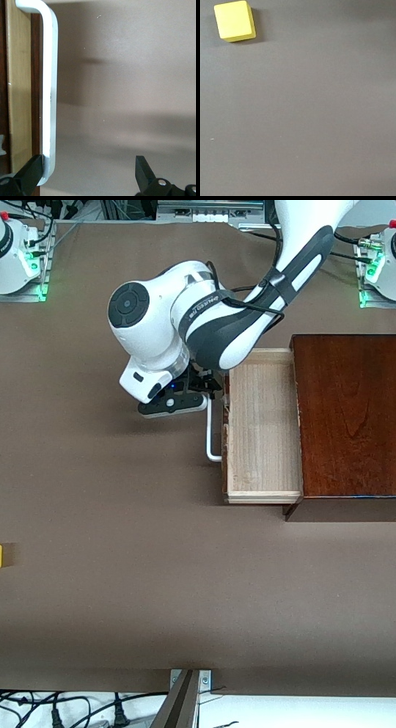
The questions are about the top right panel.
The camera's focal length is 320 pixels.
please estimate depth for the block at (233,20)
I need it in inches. 18.6 inches
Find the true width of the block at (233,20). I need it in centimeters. 5.5 centimeters
